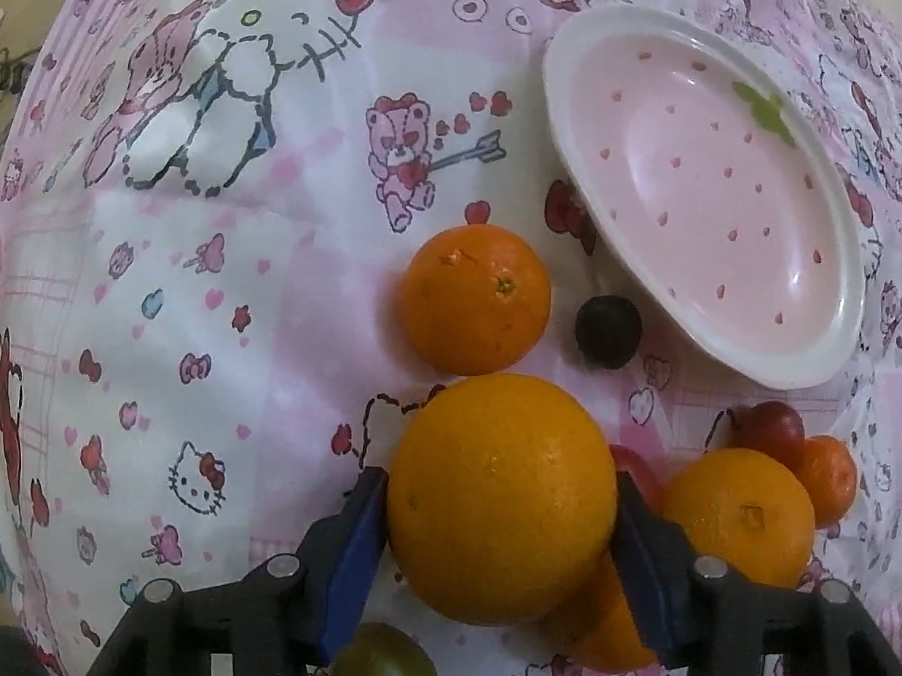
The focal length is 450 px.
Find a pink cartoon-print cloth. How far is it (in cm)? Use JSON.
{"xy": [202, 336], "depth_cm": 10.2}
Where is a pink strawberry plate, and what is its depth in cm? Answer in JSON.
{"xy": [712, 190], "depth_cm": 18.6}
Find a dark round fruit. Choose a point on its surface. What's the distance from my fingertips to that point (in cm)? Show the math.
Where the fingertips would meet: at (494, 482), depth ≈ 13.1 cm
Dark round fruit: at (608, 330), depth ≈ 14.2 cm
Forward = object depth − fingertip depth = 14.2 − 13.1 = 1.1 cm
Right of the fingertips ≈ 3.7 cm
Down from the fingertips ≈ -4.6 cm
Straight-line distance = √(forward² + right² + down²) = √(1.1² + 3.7² + (-4.6)²) = 6.0 cm
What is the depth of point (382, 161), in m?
0.132
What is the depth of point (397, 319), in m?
0.129
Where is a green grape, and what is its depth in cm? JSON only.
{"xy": [384, 674], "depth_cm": 9.5}
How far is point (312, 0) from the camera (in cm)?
11.2
